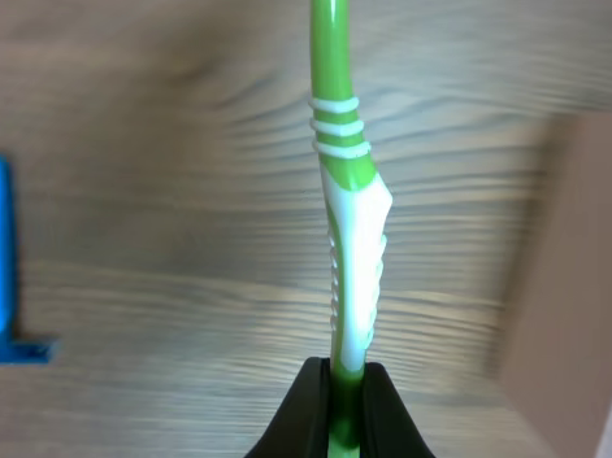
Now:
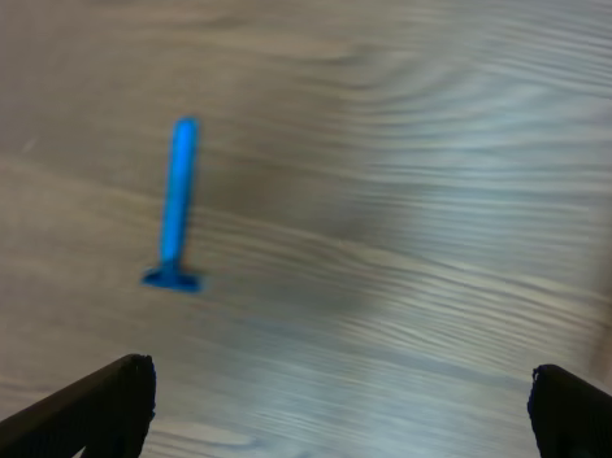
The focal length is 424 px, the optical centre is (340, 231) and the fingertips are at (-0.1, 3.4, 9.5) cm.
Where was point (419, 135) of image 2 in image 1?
[289, 156]
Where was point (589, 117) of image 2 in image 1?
[460, 123]
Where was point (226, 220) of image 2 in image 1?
[69, 273]
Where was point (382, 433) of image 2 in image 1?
out of view
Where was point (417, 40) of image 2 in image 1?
[273, 50]
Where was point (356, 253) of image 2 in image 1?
[234, 291]
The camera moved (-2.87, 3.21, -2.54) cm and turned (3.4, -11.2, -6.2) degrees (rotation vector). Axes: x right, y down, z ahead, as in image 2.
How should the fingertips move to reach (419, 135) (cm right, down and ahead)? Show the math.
In image 1: (289, 156)
Lens distortion: small
Corrected for the turn = (289, 156) rotated by (-3.4, 11.2, 6.2) degrees = (379, 181)
Parallax in y = 181 − 135 = 46 px
Pixels from centre = 181 − 231 = -50 px
Depth = (focal length × move down − pixels from centre × move ahead) ÷ parallax = (424 × 3.21 − (-50) × (-2.54)) ÷ 46 = (1361.04 − 127) ÷ 46 = 1234.04 ÷ 46 = 26.8 cm
Right of the camera = (x − centre x) × depth ÷ focal length = (419 − 340) × 26.8 ÷ 424 = 5.0 cm
Down from the camera = (y − centre y) × depth ÷ focal length = (135 − 231) × 26.8 ÷ 424 = -6.1 cm
Offset = (right, down, depth) − fingertips = (5.0, -6.1, 26.8) − (-0.1, 3.4, 9.5) = (5.1, -9.5, 17.3) cm
Would closing now pinch that exact spot? no
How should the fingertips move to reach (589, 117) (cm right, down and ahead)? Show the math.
In image 1: (460, 123)
Lens distortion: small
Corrected for the turn = (460, 123) rotated by (-3.4, 11.2, 6.2) degrees = (564, 161)
Parallax in y = 161 − 117 = 44 px
Pixels from centre = 161 − 231 = -70 px
Depth = (focal length × move down − pixels from centre × move ahead) ÷ parallax = (424 × 3.21 − (-70) × (-2.54)) ÷ 44 = (1361.04 − 177.8) ÷ 44 = 1183.24 ÷ 44 = 26.9 cm
Right of the camera ≈ 16.0 cm
Down from the camera ≈ -7.3 cm
Offset = (right, down, depth) − fingertips = (16.0, -7.3, 26.9) − (-0.1, 3.4, 9.5) = (16.1, -10.7, 17.4) cm
Would closing now pinch that exact spot? no
